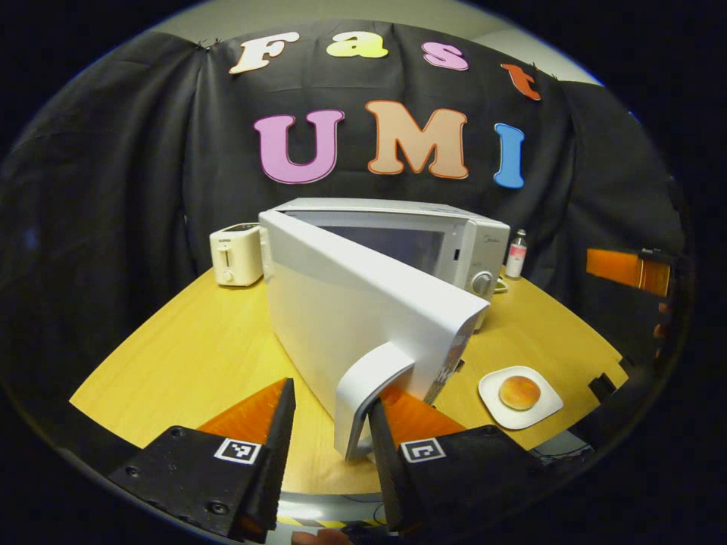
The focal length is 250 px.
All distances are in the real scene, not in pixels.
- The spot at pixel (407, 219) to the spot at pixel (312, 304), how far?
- approximately 23.2 centimetres
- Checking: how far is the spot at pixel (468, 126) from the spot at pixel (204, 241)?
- approximately 109.0 centimetres
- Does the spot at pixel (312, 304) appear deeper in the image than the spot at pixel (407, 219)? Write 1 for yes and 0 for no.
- 0
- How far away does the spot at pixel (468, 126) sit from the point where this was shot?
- approximately 65.0 centimetres
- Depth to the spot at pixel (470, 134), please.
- approximately 66.5 centimetres
